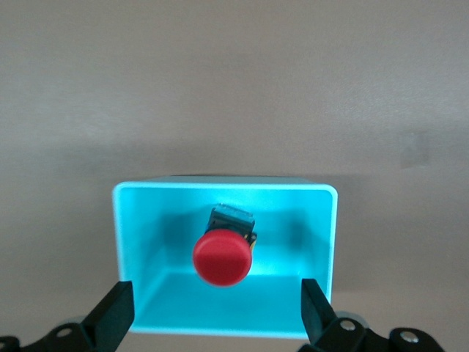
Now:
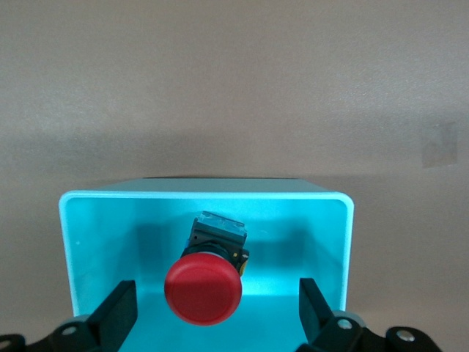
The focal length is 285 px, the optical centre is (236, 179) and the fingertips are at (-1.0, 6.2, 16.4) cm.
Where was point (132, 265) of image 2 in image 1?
[160, 247]
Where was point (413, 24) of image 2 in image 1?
[390, 52]
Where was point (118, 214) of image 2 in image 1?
[151, 204]
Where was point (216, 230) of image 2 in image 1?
[230, 217]
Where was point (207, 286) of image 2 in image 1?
[225, 254]
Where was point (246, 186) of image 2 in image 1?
[255, 180]
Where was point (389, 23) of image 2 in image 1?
[371, 51]
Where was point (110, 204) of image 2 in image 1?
[146, 195]
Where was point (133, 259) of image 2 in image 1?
[160, 242]
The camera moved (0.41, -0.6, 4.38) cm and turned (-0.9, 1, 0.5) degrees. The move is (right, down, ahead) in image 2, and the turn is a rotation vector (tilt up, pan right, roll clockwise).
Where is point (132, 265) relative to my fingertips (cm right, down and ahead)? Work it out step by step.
Same point in image 1: (160, 247)
Lens distortion: small
With the camera's turn undone = (160, 247) rotated by (0.9, -1, -0.5) degrees = (156, 243)
Parallax in x = 156 − 132 = 24 px
Pixels from centre = 156 − 236 = -80 px
Depth = (focal length × move right − pixels from centre × move ahead) ÷ parallax = (285 × 0.41 − (-80) × 4.38) ÷ 24 = (116.85 − (-350.4)) ÷ 24 = 467.25 ÷ 24 = 19.5 cm
Right of the camera = (x − centre x) × depth ÷ focal length = (132 − 236) × 19.5 ÷ 285 = -7.1 cm
Down from the camera = (y − centre y) × depth ÷ focal length = (265 − 179) × 19.5 ÷ 285 = 5.9 cm
From the fingertips = (right, down, depth) − fingertips = (-7.1, 5.9, 19.5) − (-1.0, 6.2, 16.4) = (-6.1, -0.3, 3.1) cm
Between the fingers? no
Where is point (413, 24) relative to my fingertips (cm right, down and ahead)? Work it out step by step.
Same point in image 1: (390, 52)
Lens distortion: small
With the camera's turn undone = (390, 52) rotated by (0.9, -1, -0.5) degrees = (384, 46)
Parallax in x = 384 − 413 = -29 px
Pixels from centre = 384 − 236 = 148 px
Depth = (focal length × move right − pixels from centre × move ahead) ÷ parallax = (285 × 0.41 − 148 × 4.38) ÷ (-29) = (116.85 − 648.24) ÷ (-29) = -531.39 ÷ (-29) = 18.3 cm
Right of the camera = (x − centre x) × depth ÷ focal length = (413 − 236) × 18.3 ÷ 285 = 11.4 cm
Down from the camera = (y − centre y) × depth ÷ focal length = (24 − 179) × 18.3 ÷ 285 = -10.0 cm
From the fingertips = (right, down, depth) − fingertips = (11.4, -10.0, 18.3) − (-1.0, 6.2, 16.4) = (12.4, -16.2, 1.9) cm
Between the fingers? no
